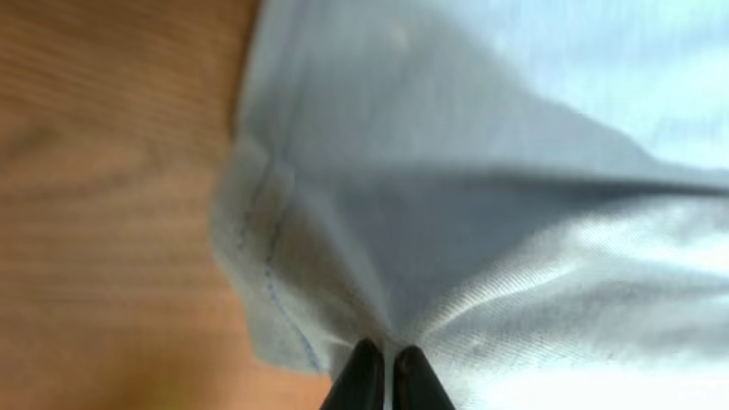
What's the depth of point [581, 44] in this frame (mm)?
137 mm.
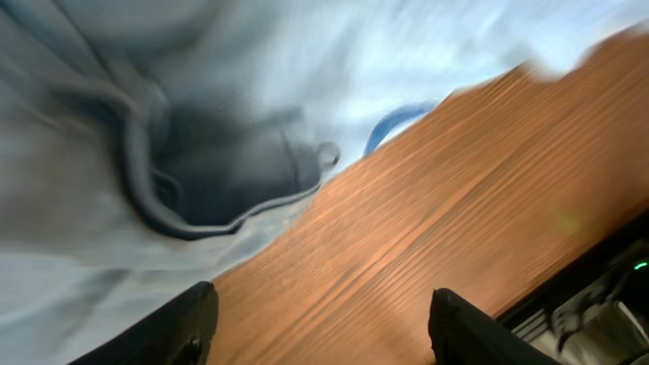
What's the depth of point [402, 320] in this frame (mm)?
304 mm.
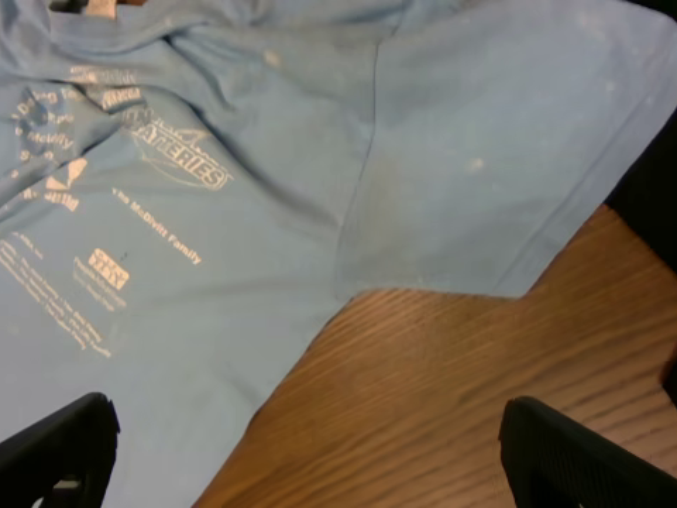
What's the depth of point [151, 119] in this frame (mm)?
346 mm.
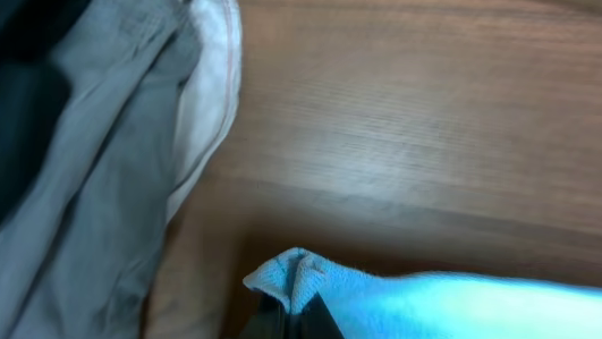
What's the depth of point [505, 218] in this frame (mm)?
266 mm.
